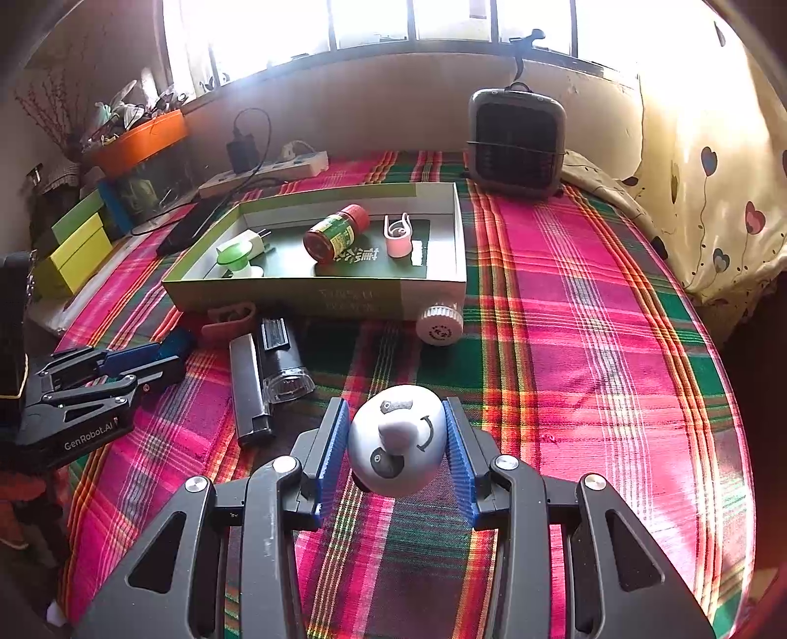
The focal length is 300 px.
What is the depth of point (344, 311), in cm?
19.6
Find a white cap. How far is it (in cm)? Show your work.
Pixel: (438, 327)
Opposite edges: (415, 325), (463, 325)
Size in pixels = 463 - 415 = 48 px
Real size ~ 2.6 cm
Depth = focal length * real size / size in pixels = 300 * 2.6 / 48 = 16.2 cm
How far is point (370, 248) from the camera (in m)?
0.255
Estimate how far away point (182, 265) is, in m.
0.224
